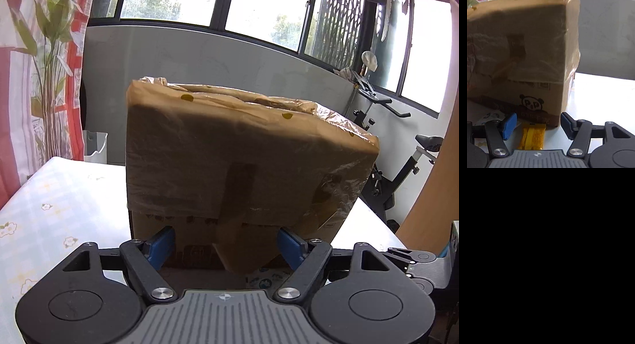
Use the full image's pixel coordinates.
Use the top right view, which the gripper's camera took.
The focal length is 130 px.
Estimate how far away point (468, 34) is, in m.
0.205
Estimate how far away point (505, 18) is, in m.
0.163
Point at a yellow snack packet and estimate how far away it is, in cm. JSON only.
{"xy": [533, 136], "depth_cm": 21.1}
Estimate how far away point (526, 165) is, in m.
0.048
